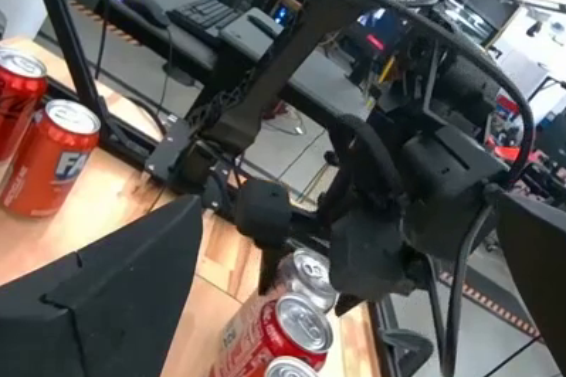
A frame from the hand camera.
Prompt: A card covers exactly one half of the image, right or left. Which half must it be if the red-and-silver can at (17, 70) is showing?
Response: right

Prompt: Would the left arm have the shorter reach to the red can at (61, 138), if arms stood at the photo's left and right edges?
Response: yes

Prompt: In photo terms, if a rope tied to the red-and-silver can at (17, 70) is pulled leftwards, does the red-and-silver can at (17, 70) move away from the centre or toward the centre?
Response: away from the centre

